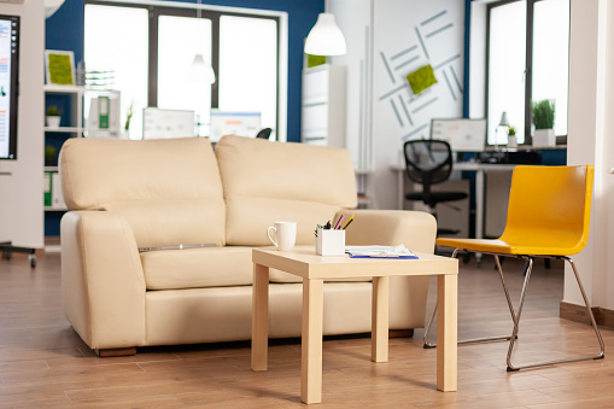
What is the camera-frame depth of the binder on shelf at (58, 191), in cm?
671.9
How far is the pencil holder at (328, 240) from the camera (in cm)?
247.1
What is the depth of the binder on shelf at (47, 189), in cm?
669.9
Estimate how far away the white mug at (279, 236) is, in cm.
259.6
